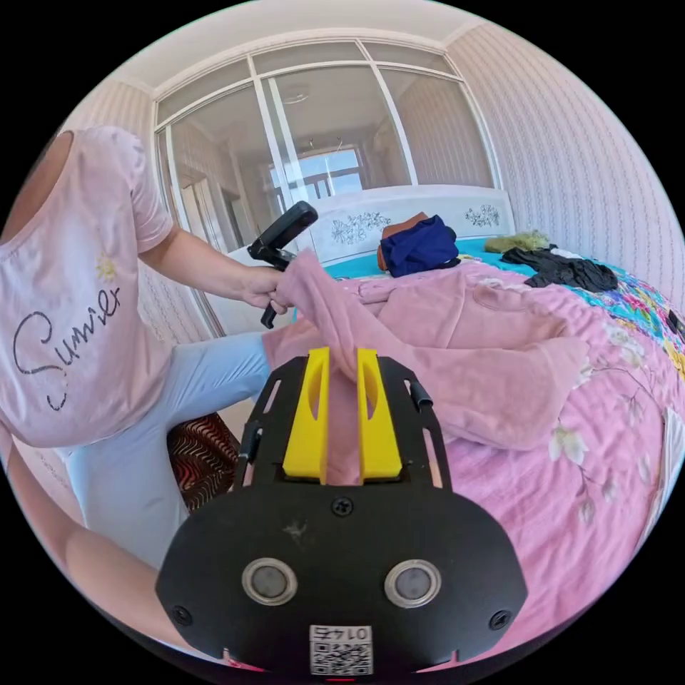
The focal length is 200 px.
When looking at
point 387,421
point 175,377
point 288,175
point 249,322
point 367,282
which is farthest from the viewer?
point 249,322

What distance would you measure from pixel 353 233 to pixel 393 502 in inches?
51.98

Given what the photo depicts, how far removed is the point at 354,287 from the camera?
673 millimetres

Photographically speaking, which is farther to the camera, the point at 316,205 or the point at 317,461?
the point at 316,205

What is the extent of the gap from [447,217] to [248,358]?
1464 millimetres

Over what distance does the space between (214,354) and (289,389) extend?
0.44 meters

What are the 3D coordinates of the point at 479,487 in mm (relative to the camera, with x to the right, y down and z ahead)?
(109, 109, 114)

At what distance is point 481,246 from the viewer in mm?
945

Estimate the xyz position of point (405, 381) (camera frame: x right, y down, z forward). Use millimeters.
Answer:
(30, 15, 93)

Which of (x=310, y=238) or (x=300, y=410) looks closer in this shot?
(x=300, y=410)

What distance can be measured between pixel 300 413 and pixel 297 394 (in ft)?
0.04

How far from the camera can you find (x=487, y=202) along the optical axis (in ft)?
3.41

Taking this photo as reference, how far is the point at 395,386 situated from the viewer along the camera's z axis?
3.50 inches

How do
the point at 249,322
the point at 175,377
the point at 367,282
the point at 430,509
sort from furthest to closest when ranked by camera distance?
the point at 249,322, the point at 367,282, the point at 175,377, the point at 430,509

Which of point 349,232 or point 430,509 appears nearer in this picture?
point 430,509

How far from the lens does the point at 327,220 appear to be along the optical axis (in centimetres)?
108.0

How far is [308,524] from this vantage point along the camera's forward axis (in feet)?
0.13

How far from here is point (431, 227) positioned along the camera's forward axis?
62.1 centimetres

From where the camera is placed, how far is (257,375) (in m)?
0.48

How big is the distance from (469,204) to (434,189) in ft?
1.00

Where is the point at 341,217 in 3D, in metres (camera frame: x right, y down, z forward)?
(-0.013, -0.813, 1.079)

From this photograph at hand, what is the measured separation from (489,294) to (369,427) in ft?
1.45

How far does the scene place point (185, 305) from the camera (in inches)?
47.67
